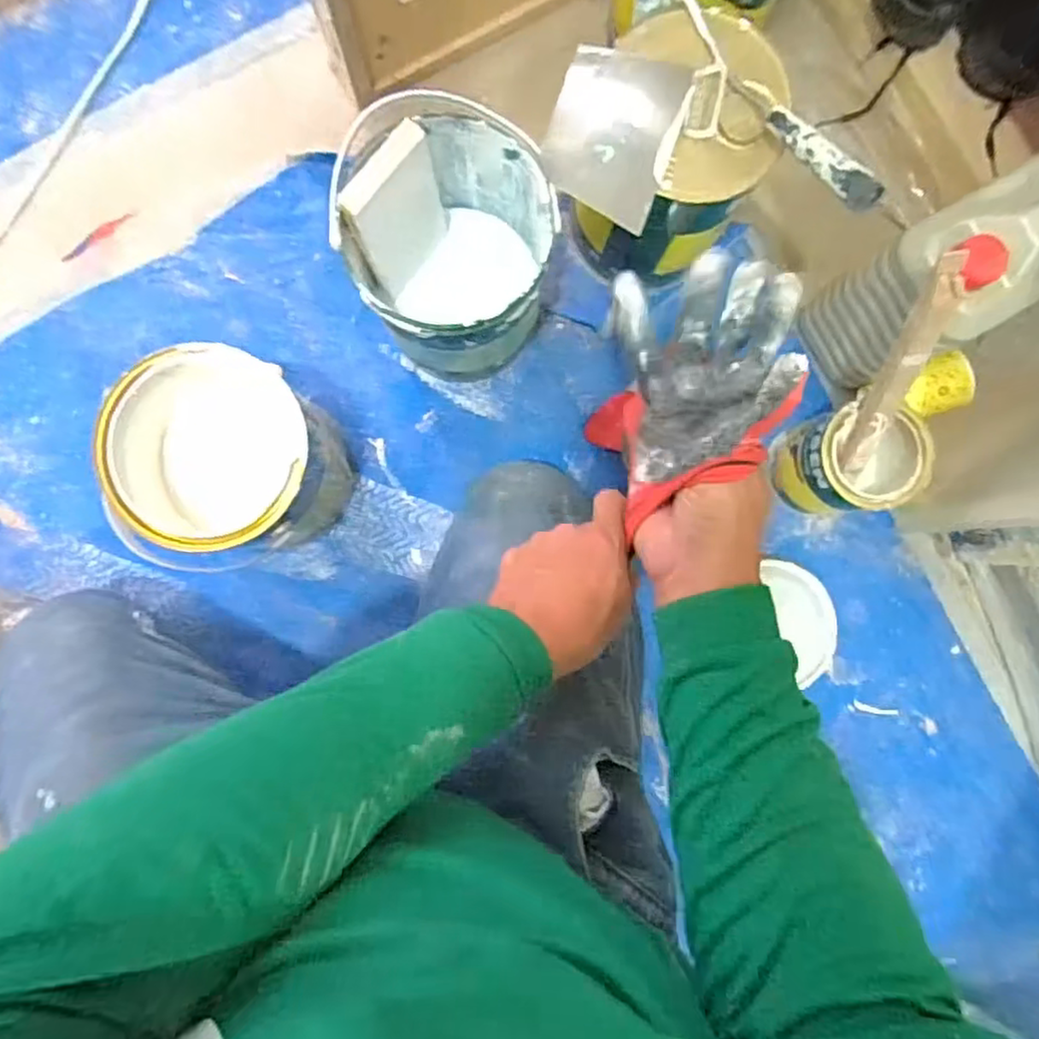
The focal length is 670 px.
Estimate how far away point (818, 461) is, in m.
0.643
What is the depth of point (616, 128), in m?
0.548
